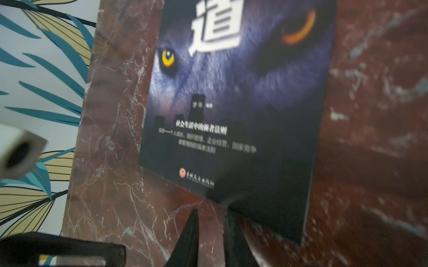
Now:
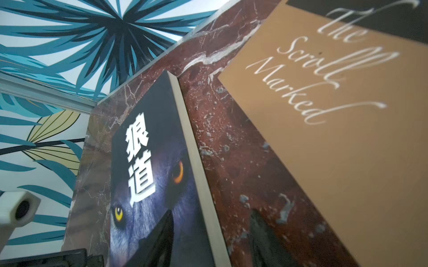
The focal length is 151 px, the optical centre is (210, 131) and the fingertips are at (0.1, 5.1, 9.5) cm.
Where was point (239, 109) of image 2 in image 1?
out of view
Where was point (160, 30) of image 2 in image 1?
out of view
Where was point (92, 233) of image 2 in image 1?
[118, 102]
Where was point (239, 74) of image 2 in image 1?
out of view
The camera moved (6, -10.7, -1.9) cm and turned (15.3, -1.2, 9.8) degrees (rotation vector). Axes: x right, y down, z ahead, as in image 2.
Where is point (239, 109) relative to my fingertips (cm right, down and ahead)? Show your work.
Same point in image 1: out of view, so can't triangulate
Depth ≈ 12.1 cm
Right of the camera ≈ 2.3 cm
Down from the camera ≈ -1.6 cm
From the fingertips = (right, down, depth) − fingertips = (2.3, -1.6, 12.1) − (0.1, 5.1, 9.5) = (2.2, -6.7, 2.6) cm
Between the fingers? no
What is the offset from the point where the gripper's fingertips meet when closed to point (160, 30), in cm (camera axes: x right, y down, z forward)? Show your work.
Same point in image 1: out of view, so can't triangulate
Depth ≈ 22.0 cm
Right of the camera ≈ -7.2 cm
Down from the camera ≈ -13.7 cm
From the fingertips = (right, down, depth) − fingertips = (-7.2, -13.7, 22.0) − (0.1, 5.1, 9.5) = (-7.3, -18.8, 12.5) cm
Between the fingers? no
